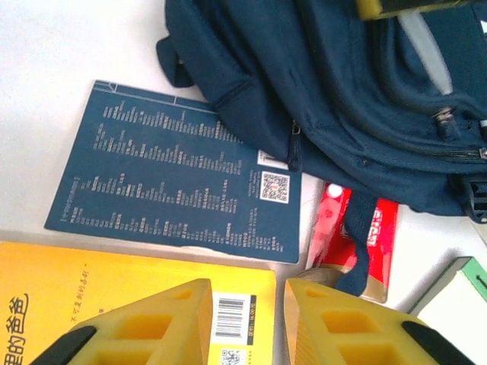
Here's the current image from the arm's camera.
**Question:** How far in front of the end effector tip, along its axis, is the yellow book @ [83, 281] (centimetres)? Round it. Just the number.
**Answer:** 8

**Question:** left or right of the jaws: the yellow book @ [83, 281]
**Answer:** left

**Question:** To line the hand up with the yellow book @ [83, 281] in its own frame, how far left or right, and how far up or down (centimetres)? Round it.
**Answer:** left by 11, down by 7

